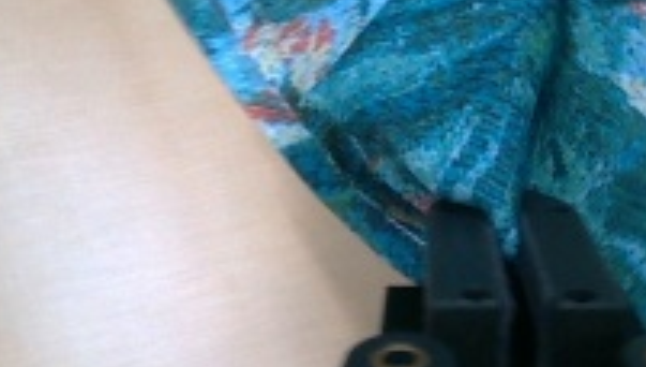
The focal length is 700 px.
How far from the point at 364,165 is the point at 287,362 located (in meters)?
0.037

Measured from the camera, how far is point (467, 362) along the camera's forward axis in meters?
0.075

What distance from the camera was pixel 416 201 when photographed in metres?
0.098

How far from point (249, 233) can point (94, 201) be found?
2.8 centimetres

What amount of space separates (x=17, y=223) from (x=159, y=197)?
0.081 ft

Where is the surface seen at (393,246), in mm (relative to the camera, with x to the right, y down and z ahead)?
(11, 9, 101)

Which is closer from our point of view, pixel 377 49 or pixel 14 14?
pixel 377 49

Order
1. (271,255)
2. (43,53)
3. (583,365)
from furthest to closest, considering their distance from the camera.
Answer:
(43,53)
(271,255)
(583,365)

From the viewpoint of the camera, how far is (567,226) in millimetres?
90

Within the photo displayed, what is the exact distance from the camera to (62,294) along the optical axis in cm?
12.5

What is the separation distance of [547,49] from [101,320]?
8.4 centimetres

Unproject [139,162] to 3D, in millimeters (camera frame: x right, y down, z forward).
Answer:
(-32, -4, 133)

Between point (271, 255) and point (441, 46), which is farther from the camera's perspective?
point (271, 255)

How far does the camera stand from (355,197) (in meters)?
0.110

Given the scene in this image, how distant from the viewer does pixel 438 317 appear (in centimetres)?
7.5

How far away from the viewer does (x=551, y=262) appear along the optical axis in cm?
8.1

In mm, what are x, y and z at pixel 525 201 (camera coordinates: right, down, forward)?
(29, 2, 97)

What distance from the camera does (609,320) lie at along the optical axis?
0.237 ft

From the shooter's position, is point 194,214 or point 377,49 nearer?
point 377,49

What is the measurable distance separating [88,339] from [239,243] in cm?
2.9

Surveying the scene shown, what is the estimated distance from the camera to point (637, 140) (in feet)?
0.337

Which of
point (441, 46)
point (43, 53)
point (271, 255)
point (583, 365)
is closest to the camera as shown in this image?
point (583, 365)

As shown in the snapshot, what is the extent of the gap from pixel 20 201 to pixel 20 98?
2.1cm
